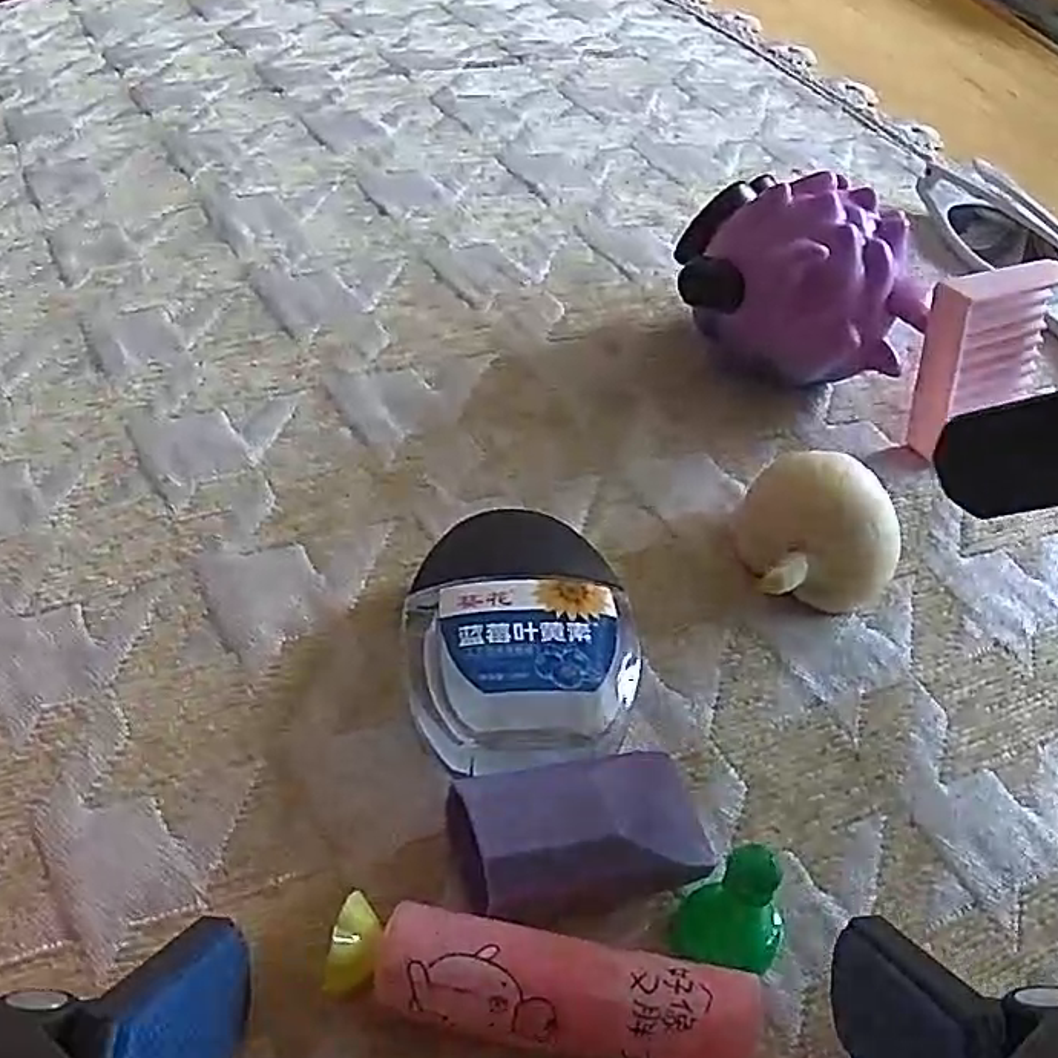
**To put the cream knob at pixel (816, 528) on the opposite side of the purple block at pixel (578, 828) in the camera's view, should it be moved right or left?**
left

**If this photo were flipped left to right, would the pink tube at pixel (571, 1003) appear to the left or right of the cream knob at pixel (816, 528)?**
right

**If the picture were mirrored top-to-bottom, would the pink tube at pixel (571, 1003) then sit nearer the top edge than the purple block at pixel (578, 828)?**
yes

